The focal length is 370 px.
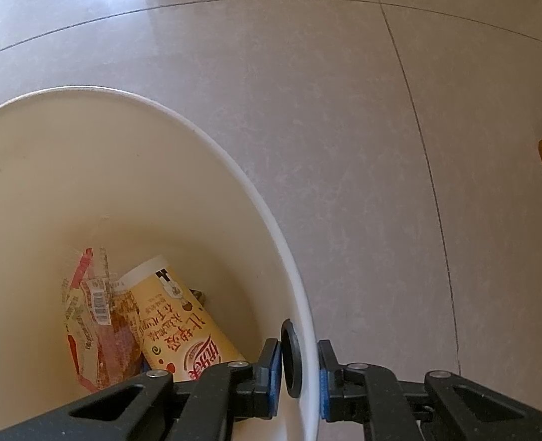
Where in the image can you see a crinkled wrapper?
(94, 320)

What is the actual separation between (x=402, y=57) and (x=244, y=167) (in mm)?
298

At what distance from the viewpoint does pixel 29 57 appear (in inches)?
17.73

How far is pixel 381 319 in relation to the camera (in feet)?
1.24

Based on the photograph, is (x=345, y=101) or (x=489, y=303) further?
(x=345, y=101)

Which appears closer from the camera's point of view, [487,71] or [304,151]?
[304,151]

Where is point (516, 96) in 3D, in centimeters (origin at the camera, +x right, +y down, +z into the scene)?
(40.6, -21.9, 49.1)

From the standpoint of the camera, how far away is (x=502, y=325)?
1.252 ft

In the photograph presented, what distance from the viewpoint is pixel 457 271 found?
397 millimetres

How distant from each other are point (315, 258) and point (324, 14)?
1.231 ft

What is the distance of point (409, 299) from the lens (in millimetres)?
385

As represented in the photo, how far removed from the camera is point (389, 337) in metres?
0.37

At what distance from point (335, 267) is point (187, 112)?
25.6 centimetres

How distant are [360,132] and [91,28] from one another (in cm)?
44.2

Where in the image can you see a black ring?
(292,360)

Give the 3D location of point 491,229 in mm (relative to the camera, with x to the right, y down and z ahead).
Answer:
(286, 7, 417)

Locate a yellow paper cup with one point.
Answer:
[181,320]

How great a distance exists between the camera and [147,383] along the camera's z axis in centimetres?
7.3

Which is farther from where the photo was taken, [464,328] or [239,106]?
[239,106]

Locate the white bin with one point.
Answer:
(216, 153)

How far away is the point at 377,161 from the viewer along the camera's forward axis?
1.410ft
